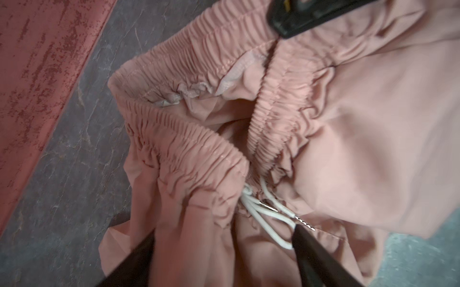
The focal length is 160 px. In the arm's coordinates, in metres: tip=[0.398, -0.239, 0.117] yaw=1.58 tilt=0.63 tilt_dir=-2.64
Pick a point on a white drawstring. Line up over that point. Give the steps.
White drawstring: at (261, 211)
Where the gripper would land: (249, 203)
Error right in the image ~ 0.011 m
Error up in the image ~ -0.007 m
Image right, in the arm's axes = (cos(yaw), sin(yaw)) = (cos(1.58), sin(1.58)) = (-0.009, 1.000)
Image up, in the arm's axes = (-sin(yaw), cos(yaw)) = (-1.000, -0.009)
Move = error right * image right + error up * image up = 0.011 * (-0.009, 1.000) + (-0.007) * (-1.000, -0.009) = (0.007, 0.011) m
Target = tip + move = (0.398, -0.239) + (0.007, 0.011) = (0.405, -0.228) m
Distance to move = sqrt(0.007**2 + 0.011**2) = 0.013 m
Lined up already (within 0.02 m)? 0.013 < 0.02, so yes
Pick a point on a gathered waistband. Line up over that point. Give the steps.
Gathered waistband: at (194, 146)
Where the gripper would land: (249, 203)
Error right in the image ~ -0.015 m
Error up in the image ~ 0.048 m
Image right, in the arm's axes = (cos(yaw), sin(yaw)) = (cos(1.58), sin(1.58)) = (-0.009, 1.000)
Image up, in the arm's axes = (-sin(yaw), cos(yaw)) = (-1.000, -0.009)
Move = error right * image right + error up * image up = -0.015 * (-0.009, 1.000) + 0.048 * (-1.000, -0.009) = (-0.048, -0.015) m
Target = tip + move = (0.398, -0.239) + (-0.048, -0.015) = (0.350, -0.254) m
Distance to move = sqrt((-0.048)**2 + (-0.015)**2) = 0.050 m
Lined up already (within 0.02 m)? 0.050 >= 0.02, so no
